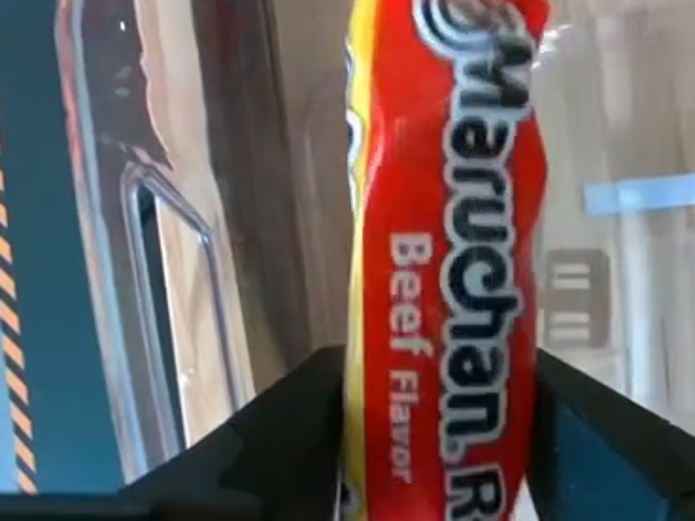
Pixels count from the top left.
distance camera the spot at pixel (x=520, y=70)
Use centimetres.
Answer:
roughly 7.1 centimeters
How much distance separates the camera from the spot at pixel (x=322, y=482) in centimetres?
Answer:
roughly 7.9 centimeters
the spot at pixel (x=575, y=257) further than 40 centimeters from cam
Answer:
no
